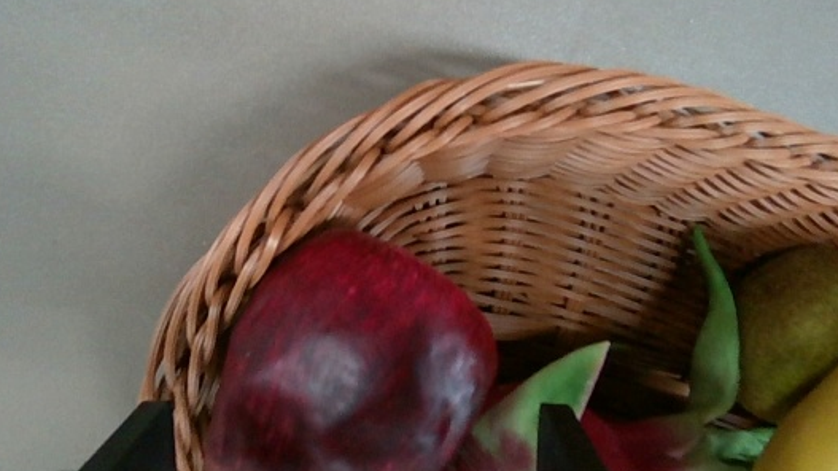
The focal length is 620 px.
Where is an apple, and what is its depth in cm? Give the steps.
Location: (347, 381)
Endpoints: (234, 327), (452, 458)
Span in the image = √((452 - 234)² + (458 - 327)²) = 254 px
Physical span ≈ 6.5 cm
Distance = focal length · physical span / span in the image = 620 · 6.5 / 254 = 15.9 cm
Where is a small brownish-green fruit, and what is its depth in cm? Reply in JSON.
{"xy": [808, 319], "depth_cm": 20.5}
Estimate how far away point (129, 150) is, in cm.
21.6
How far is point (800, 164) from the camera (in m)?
0.175
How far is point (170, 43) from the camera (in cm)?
20.9
